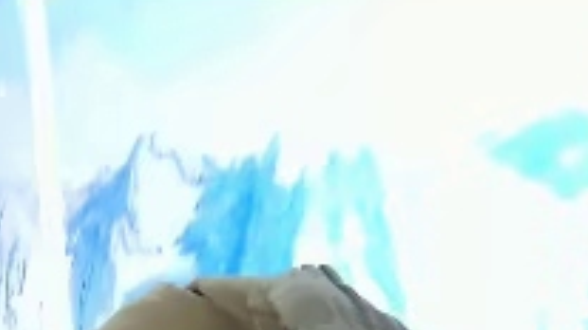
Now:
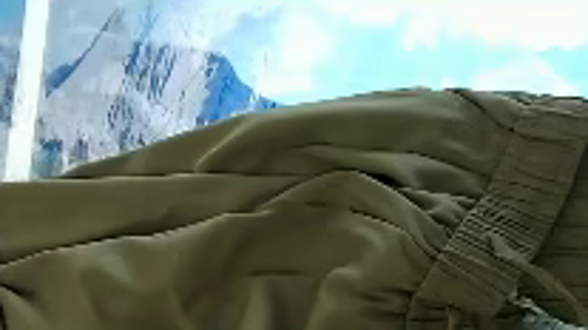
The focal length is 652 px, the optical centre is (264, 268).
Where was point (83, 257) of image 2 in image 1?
out of view
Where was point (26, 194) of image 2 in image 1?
out of view
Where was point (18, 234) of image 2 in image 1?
out of view
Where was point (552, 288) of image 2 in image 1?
out of view
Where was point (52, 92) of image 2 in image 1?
out of view
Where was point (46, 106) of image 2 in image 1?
out of view
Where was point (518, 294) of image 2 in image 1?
out of view
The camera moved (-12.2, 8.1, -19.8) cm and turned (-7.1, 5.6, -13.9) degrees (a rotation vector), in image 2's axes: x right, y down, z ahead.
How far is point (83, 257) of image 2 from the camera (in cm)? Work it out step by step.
Match in image 1: out of view, so can't triangulate
Depth ≈ 62.1 cm
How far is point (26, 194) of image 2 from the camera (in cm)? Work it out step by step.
Match in image 1: out of view, so can't triangulate
Depth ≈ 69.9 cm
